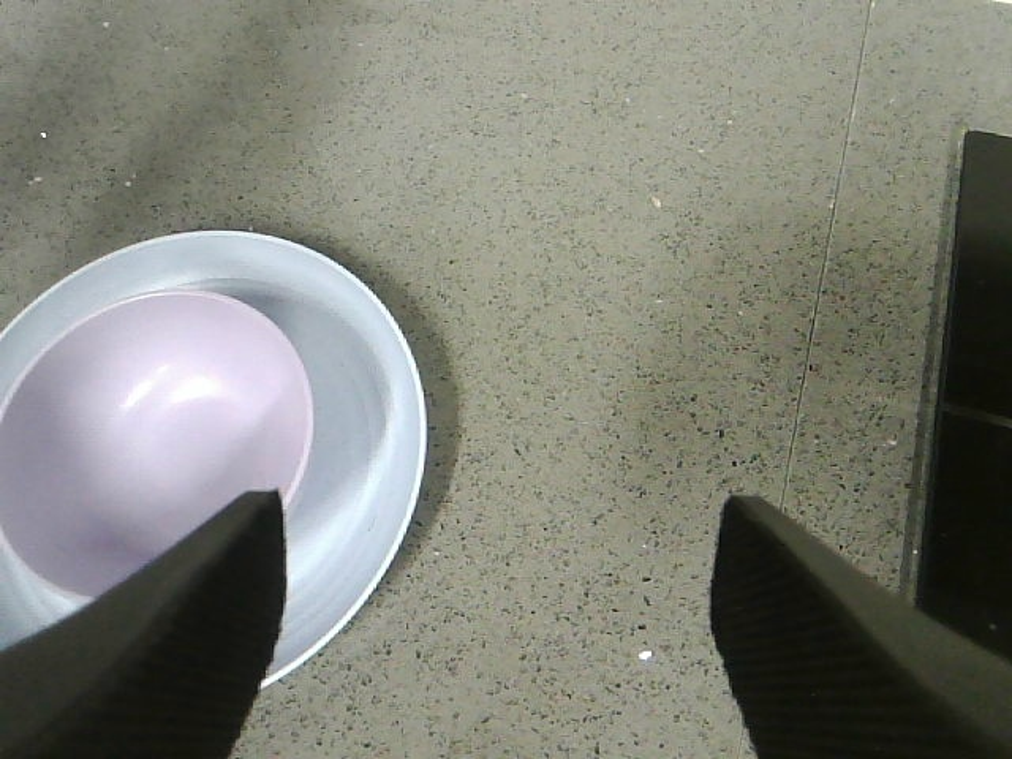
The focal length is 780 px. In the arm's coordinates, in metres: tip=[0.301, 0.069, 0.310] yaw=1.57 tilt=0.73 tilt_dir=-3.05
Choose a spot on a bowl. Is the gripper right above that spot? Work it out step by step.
Bowl: at (166, 407)
Where the gripper would land: (536, 612)
Offset right in the picture ≈ -0.179 m
Offset up in the picture ≈ 0.092 m
Picture right, in the arm's axes = (cos(yaw), sin(yaw)) = (cos(1.57), sin(1.57)) = (0.001, 1.000)
Picture up, in the arm's axes = (-sin(yaw), cos(yaw)) = (-1.000, 0.001)
Move = offset right × picture right + offset up × picture up = -0.179 × (0.001, 1.000) + 0.092 × (-1.000, 0.001) = (-0.092, -0.179) m
Goal = tip + move = (0.301, 0.069) + (-0.092, -0.179) = (0.209, -0.110) m
Length of the move = √((-0.092)² + (-0.179)²) = 0.201 m
Lined up (within 0.02 m)? 0.201 ≥ 0.02, so no
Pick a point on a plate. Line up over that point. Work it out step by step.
Plate: at (353, 506)
Where the gripper would land: (536, 612)
Offset right in the picture ≈ -0.085 m
Offset up in the picture ≈ 0.045 m
Picture right, in the arm's axes = (cos(yaw), sin(yaw)) = (cos(1.57), sin(1.57)) = (0.001, 1.000)
Picture up, in the arm's axes = (-sin(yaw), cos(yaw)) = (-1.000, 0.001)
Move = offset right × picture right + offset up × picture up = -0.085 × (0.001, 1.000) + 0.045 × (-1.000, 0.001) = (-0.045, -0.085) m
Goal = tip + move = (0.301, 0.069) + (-0.045, -0.085) = (0.256, -0.016) m
Length of the move = √((-0.045)² + (-0.085)²) = 0.096 m
Already lined up (within 0.02 m)? 0.096 ≥ 0.02, so no
